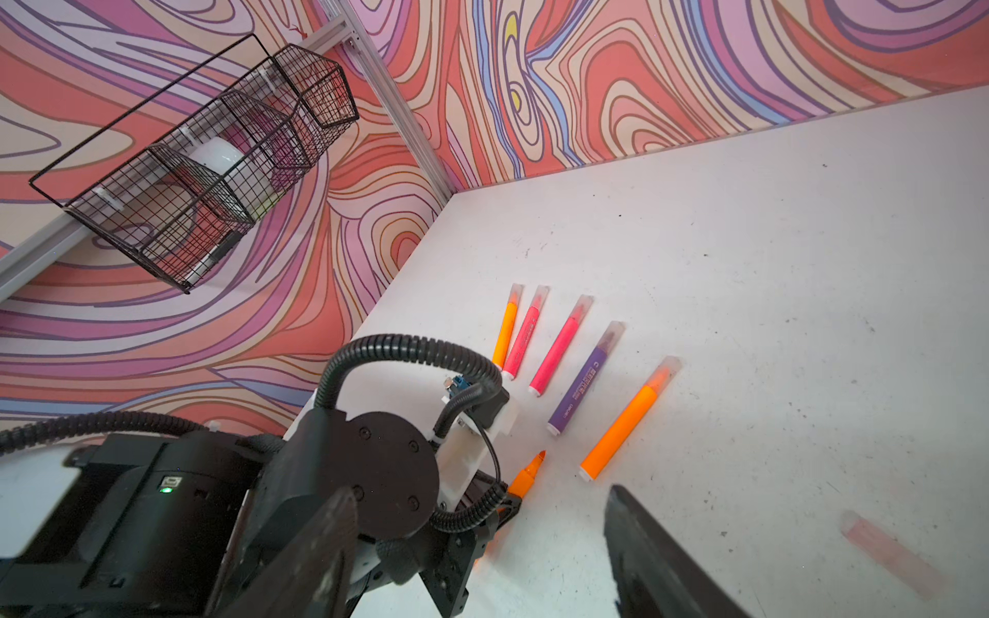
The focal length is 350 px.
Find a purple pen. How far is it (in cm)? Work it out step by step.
Position in the image: (589, 372)
Endpoints: (551, 433), (619, 322)
Apparent span = sqrt((619 - 551)^2 + (433 - 322)^2) = 130 px
Real span: about 14.1 cm
Depth = focal length * real span / apparent span = 350 * 14.1 / 130 = 38.0 cm
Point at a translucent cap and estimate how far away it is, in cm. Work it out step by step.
Position in the image: (667, 367)
Endpoints: (652, 389), (676, 358)
Apparent span = sqrt((676 - 652)^2 + (389 - 358)^2) = 39 px
Real span: about 4.0 cm
Depth = focal length * real span / apparent span = 350 * 4.0 / 39 = 35.9 cm
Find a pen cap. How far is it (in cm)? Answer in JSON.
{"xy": [616, 327], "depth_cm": 39.3}
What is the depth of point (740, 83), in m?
0.483
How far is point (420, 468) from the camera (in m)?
0.177
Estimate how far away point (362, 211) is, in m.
0.742
